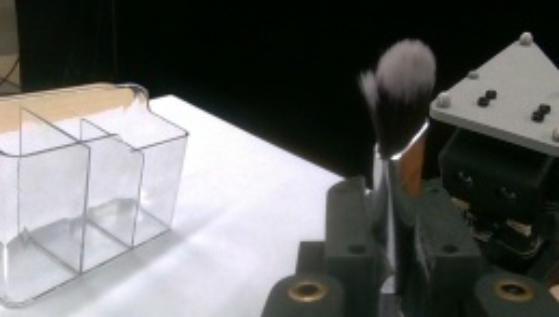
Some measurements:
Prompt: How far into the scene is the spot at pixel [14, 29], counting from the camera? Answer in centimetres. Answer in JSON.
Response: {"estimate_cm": 159.5}

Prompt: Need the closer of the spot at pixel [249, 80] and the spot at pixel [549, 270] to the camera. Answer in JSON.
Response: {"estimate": "spot at pixel [549, 270]"}

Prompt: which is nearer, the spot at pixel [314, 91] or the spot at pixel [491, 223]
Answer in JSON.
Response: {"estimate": "spot at pixel [491, 223]"}

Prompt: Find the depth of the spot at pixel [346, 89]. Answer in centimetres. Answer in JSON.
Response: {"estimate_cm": 103.6}

